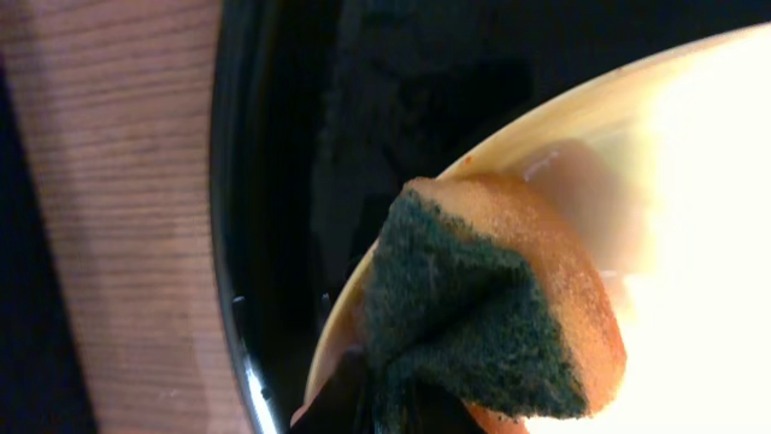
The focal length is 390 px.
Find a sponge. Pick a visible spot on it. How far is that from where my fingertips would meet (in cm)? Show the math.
Where the fingertips would meet: at (384, 356), depth ≈ 9.5 cm
Sponge: at (488, 324), depth ≈ 7.1 cm
Ahead = object depth - fingertip depth = 7.1 - 9.5 = -2.4 cm
Right of the fingertips ≈ 1.9 cm
Down from the fingertips ≈ -1.4 cm
Straight-line distance = sqrt(ahead^2 + right^2 + down^2) = sqrt((-2.4)^2 + 1.9^2 + (-1.4)^2) = 3.4 cm
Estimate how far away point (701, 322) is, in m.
0.09
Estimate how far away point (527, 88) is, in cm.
8.3
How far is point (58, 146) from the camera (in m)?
0.11
